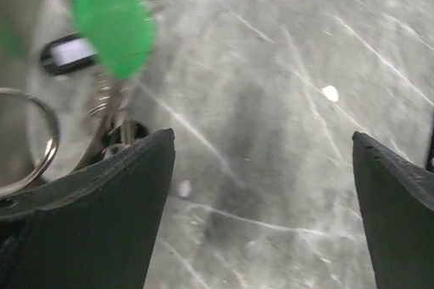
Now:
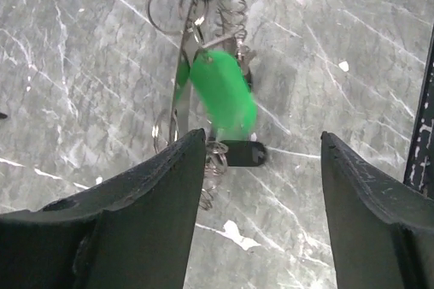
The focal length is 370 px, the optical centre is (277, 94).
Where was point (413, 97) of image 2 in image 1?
[418, 150]
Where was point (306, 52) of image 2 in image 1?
[278, 65]
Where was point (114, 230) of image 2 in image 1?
on the gripper
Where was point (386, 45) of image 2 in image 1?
[387, 73]
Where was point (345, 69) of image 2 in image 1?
[332, 98]
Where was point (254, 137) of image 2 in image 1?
[186, 189]
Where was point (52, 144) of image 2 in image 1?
out of view
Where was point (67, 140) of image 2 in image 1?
out of view
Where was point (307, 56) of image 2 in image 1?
[280, 72]
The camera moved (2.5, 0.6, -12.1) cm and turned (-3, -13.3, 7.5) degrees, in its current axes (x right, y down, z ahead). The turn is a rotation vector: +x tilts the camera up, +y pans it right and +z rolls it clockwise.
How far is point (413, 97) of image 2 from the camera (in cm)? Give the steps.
Match in image 1: (418, 150)
Lens distortion: small
Corrected for the turn = (418, 150) rotated by (3, 13.3, -7.5) degrees = (533, 109)
Disparity in x = 533 − 413 = 120 px
Pixels from centre = 533 − 277 = 256 px
Depth = (focal length × move right − pixels from centre × move ahead) / disparity = (370 × 2.5 − 256 × (-12.1)) / 120 = (925 − (-3097.6)) / 120 = 4022.6 / 120 = 33.5 cm
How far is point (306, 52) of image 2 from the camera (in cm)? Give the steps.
Match in image 1: (278, 65)
Lens distortion: small
Corrected for the turn = (278, 65) rotated by (3, 13.3, -7.5) degrees = (360, 39)
Disparity in x = 360 − 306 = 54 px
Pixels from centre = 360 − 277 = 83 px
Depth = (focal length × move right − pixels from centre × move ahead) / disparity = (370 × 2.5 − 83 × (-12.1)) / 54 = (925 − (-1004.3)) / 54 = 1929.3 / 54 = 35.7 cm
